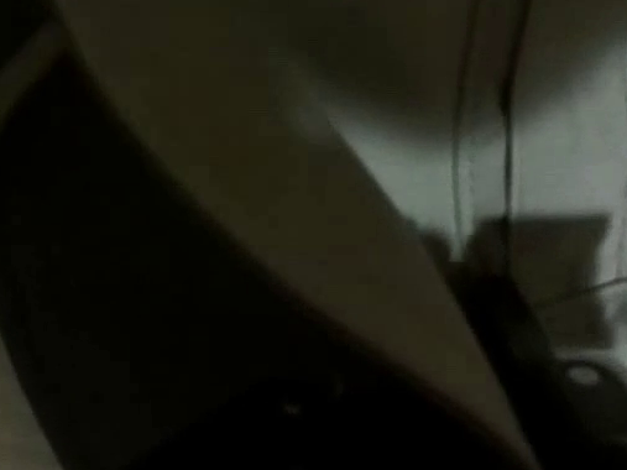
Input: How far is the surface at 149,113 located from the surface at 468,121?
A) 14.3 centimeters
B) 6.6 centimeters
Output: B) 6.6 centimeters
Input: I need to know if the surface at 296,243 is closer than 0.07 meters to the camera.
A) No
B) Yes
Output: A) No
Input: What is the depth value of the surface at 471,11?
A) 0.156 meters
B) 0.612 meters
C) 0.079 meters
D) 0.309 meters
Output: A) 0.156 meters
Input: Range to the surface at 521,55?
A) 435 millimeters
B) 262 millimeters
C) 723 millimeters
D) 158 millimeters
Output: D) 158 millimeters
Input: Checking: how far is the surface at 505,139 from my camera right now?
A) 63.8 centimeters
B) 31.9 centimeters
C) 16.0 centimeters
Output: C) 16.0 centimeters
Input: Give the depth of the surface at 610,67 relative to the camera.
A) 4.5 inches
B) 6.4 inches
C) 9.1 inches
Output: B) 6.4 inches
